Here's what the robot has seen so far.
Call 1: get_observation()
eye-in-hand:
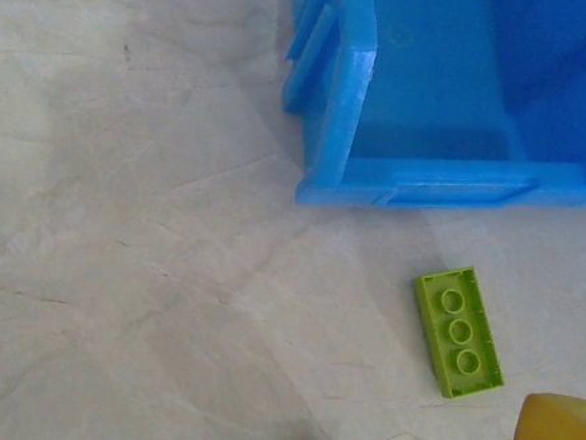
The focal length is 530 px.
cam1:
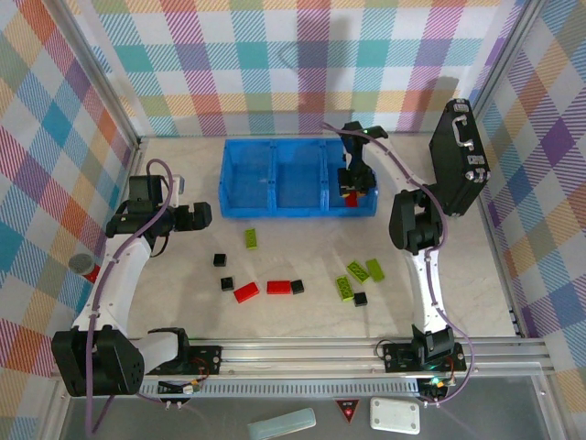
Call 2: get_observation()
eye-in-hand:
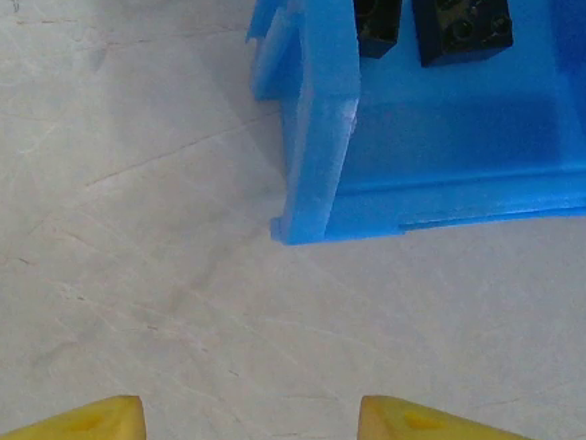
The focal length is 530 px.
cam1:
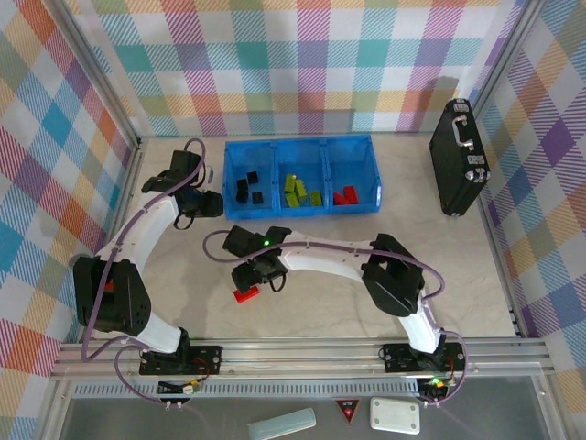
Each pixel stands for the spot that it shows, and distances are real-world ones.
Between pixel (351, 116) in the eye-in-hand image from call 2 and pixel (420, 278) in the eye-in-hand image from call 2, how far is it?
13.1 cm

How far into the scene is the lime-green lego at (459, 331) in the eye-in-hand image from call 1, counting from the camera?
28.6 cm

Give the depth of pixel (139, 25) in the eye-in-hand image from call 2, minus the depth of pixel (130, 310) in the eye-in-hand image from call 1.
-4.0 cm

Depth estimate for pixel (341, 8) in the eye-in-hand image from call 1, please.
20.5 cm

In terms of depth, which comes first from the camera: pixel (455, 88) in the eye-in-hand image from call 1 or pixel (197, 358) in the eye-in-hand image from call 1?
Pixel (197, 358) in the eye-in-hand image from call 1

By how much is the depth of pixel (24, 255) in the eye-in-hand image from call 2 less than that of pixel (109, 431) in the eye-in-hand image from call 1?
3.4 cm

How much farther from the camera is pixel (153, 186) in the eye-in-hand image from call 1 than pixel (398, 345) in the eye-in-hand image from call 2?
3.6 cm

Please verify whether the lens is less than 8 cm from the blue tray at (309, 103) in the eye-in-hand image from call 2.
No

